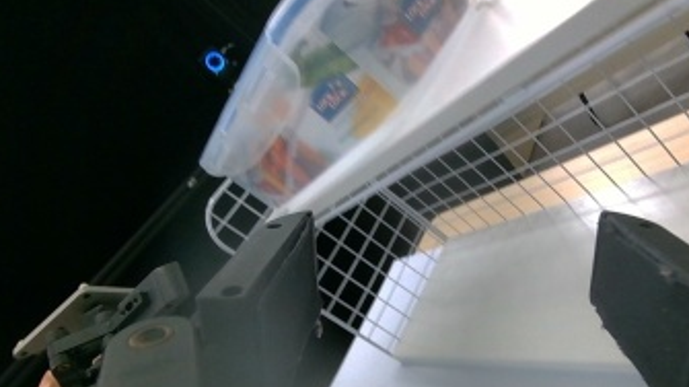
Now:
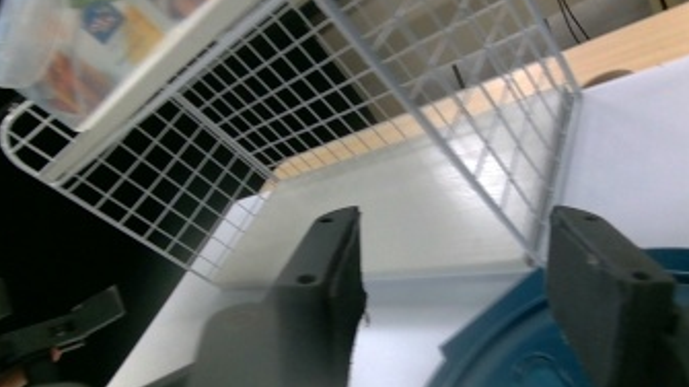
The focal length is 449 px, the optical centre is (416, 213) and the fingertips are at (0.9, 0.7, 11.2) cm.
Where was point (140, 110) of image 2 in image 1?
[362, 188]
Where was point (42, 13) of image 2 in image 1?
[272, 97]
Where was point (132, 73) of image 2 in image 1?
[354, 147]
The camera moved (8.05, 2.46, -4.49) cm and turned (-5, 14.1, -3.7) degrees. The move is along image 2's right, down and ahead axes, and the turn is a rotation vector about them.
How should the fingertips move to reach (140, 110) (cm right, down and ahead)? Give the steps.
In image 1: (362, 188)
Lens distortion: small
Corrected for the turn = (362, 188) rotated by (5, -14.1, 3.7) degrees = (246, 138)
Disparity in x = 246 - 140 = 106 px
Pixels from centre = 246 - 416 = -170 px
Depth = (focal length * move right - pixels from centre * move ahead) / disparity = (449 * 8.05 - (-170) * (-4.49)) / 106 = (3614.45 - 763.3) / 106 = 2851.15 / 106 = 26.9 cm
Right of the camera ≈ -16.7 cm
Down from the camera ≈ -6.3 cm
From the fingertips = (right, down, depth) - fingertips = (-16.7, -6.3, 26.9) - (0.9, 0.7, 11.2) = (-17.6, -7.0, 15.7) cm
Is that point where the fingertips would close? no
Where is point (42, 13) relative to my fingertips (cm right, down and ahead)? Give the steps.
In image 1: (272, 97)
Lens distortion: small
Corrected for the turn = (272, 97) rotated by (5, -14.1, 3.7) degrees = (141, 22)
Disparity in x = 141 - 42 = 99 px
Pixels from centre = 141 - 416 = -275 px
Depth = (focal length * move right - pixels from centre * move ahead) / disparity = (449 * 8.05 - (-275) * (-4.49)) / 99 = (3614.45 - 1234.75) / 99 = 2379.7 / 99 = 24.0 cm
Right of the camera ≈ -20.2 cm
Down from the camera ≈ -10.8 cm
From the fingertips = (right, down, depth) - fingertips = (-20.2, -10.8, 24.0) - (0.9, 0.7, 11.2) = (-21.1, -11.5, 12.8) cm
Is that point where the fingertips would close? no
